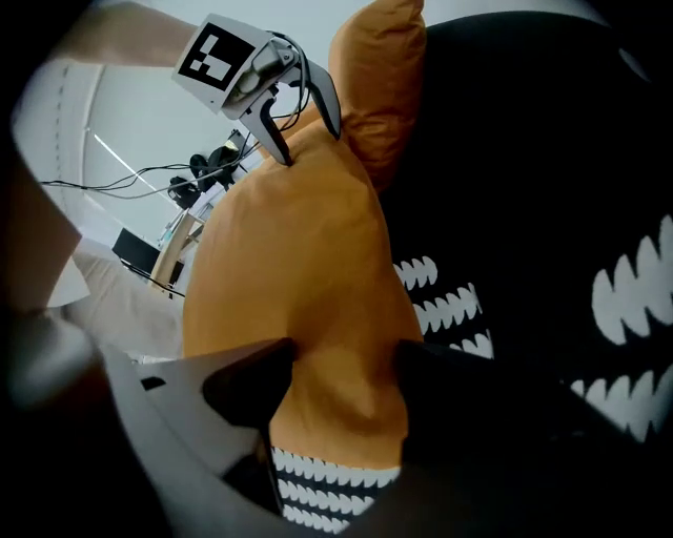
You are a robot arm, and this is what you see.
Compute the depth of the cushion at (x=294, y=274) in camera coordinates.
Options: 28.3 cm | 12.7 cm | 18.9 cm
12.7 cm
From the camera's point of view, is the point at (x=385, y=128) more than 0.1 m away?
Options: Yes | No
Yes
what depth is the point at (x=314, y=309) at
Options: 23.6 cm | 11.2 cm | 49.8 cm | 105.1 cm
11.2 cm
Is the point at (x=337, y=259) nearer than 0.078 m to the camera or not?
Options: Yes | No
No
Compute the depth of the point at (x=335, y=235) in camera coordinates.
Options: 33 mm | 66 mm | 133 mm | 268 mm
133 mm
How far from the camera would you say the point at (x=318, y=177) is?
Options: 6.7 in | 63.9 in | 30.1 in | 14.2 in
6.7 in
